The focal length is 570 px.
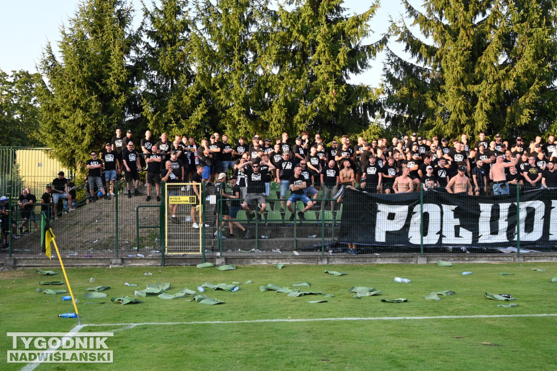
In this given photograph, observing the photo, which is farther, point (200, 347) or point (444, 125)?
point (444, 125)

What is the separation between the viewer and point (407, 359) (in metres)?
6.01

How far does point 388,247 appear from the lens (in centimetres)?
1495

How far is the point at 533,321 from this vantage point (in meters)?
7.73

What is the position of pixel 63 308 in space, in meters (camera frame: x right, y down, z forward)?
(-3.35, 1.91, 8.95)

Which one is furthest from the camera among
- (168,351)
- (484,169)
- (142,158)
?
(142,158)

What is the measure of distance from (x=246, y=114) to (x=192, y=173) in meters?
8.48

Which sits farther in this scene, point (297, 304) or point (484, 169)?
point (484, 169)

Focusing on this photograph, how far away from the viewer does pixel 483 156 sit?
1831cm

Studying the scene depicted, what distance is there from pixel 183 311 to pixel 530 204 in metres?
10.5

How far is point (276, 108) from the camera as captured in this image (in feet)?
85.4

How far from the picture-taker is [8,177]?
28.0 m

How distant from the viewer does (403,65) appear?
29.0 m

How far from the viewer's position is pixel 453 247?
49.5 ft

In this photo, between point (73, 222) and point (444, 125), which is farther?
point (444, 125)

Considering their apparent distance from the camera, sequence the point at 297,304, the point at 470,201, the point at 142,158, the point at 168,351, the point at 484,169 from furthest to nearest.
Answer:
the point at 142,158 > the point at 484,169 > the point at 470,201 > the point at 297,304 > the point at 168,351

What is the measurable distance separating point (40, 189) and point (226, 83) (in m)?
10.3

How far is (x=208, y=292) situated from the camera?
1032 centimetres

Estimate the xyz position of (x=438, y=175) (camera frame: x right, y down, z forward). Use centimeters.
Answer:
(484, -30, 1736)

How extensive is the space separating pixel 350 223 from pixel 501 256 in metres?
3.94

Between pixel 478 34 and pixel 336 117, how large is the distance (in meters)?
7.90

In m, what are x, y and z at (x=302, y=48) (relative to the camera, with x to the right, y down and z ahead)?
(1.16, -6.56, 27.53)

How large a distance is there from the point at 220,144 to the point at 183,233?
563 cm
